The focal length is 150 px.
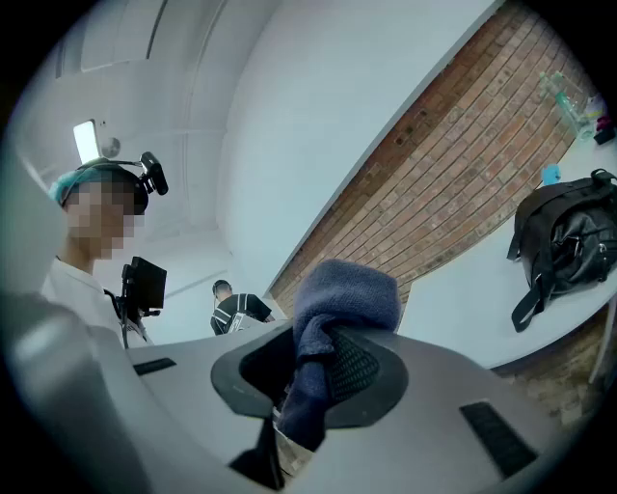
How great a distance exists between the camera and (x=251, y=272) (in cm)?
201.6

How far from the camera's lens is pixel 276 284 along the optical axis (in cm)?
195.5

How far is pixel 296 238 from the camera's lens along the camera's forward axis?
111.2cm

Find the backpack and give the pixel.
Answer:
(564, 242)

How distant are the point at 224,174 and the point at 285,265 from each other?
1.48 m

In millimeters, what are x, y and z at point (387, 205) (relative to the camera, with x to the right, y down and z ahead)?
(424, -230, 738)

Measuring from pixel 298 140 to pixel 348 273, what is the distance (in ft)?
3.24

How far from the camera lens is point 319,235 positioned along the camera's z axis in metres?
1.14

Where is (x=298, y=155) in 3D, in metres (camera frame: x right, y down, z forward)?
(-0.080, -0.583, 0.834)

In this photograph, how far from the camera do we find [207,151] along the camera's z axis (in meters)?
1.40

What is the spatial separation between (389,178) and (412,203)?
0.18 metres

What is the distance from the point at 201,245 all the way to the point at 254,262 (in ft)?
4.30

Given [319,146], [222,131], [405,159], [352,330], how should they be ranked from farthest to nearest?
[222,131] → [319,146] → [405,159] → [352,330]

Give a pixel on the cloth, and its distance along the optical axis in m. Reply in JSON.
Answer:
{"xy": [337, 310], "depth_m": 0.086}

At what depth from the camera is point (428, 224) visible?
24.37 inches

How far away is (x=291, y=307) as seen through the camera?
189.7 centimetres

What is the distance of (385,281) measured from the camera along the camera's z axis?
9.4 cm

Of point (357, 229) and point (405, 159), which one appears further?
point (357, 229)

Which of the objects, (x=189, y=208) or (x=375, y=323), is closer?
(x=375, y=323)
